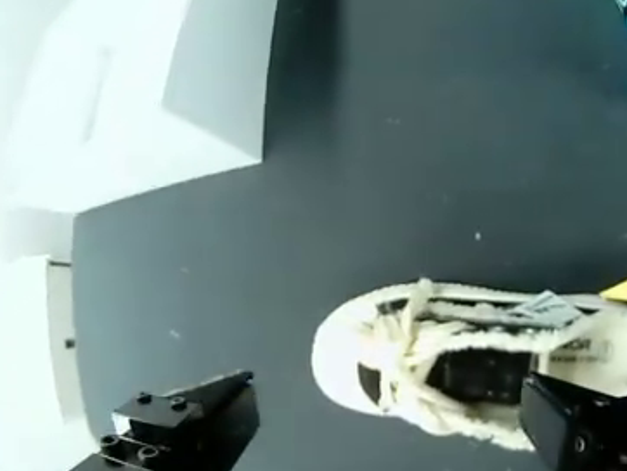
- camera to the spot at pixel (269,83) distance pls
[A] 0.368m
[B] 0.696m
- A
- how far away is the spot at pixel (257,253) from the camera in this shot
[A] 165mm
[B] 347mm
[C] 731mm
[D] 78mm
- B
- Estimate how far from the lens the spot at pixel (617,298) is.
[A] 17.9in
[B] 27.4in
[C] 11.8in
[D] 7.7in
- D
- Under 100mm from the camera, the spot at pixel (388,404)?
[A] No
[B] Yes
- A
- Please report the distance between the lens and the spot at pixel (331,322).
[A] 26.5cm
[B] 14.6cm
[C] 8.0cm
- A
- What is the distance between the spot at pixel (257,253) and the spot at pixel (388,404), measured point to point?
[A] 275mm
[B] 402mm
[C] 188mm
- C
